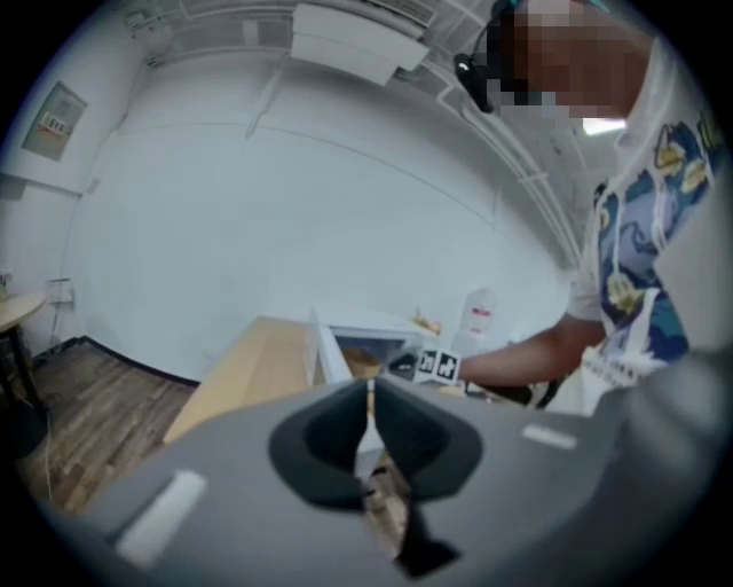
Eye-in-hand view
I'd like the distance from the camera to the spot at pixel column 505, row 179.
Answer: 1.7 m
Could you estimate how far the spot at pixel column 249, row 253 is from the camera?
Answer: 1.0 m
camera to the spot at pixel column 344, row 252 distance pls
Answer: 1.2 m
